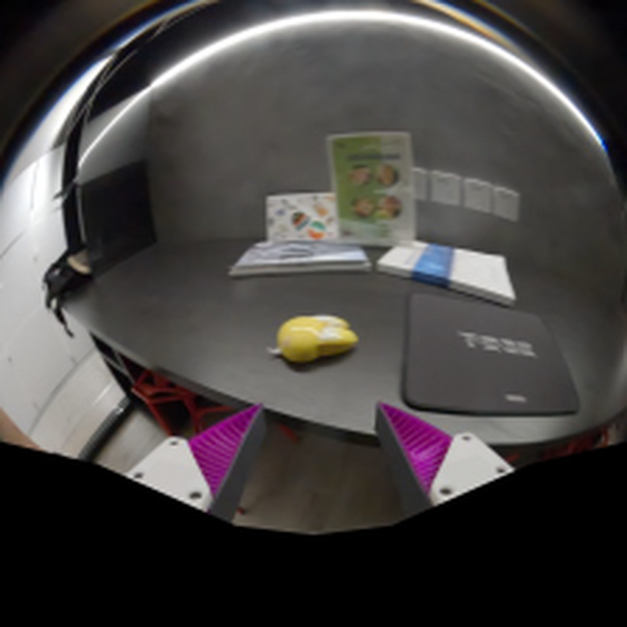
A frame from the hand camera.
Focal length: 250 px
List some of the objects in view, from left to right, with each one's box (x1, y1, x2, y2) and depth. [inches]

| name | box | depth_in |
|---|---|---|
| red metal chair | [132, 369, 232, 437] | 25.2 |
| stack of magazines | [230, 241, 372, 277] | 22.7 |
| white patterned card | [266, 193, 339, 241] | 27.3 |
| yellow computer mouse | [274, 316, 358, 364] | 10.8 |
| white book with blue band | [378, 241, 515, 305] | 17.1 |
| black mouse pad | [403, 294, 579, 414] | 10.5 |
| white wall socket | [411, 168, 428, 199] | 22.0 |
| white wall socket | [431, 171, 462, 204] | 21.5 |
| white wall socket | [465, 179, 493, 213] | 20.3 |

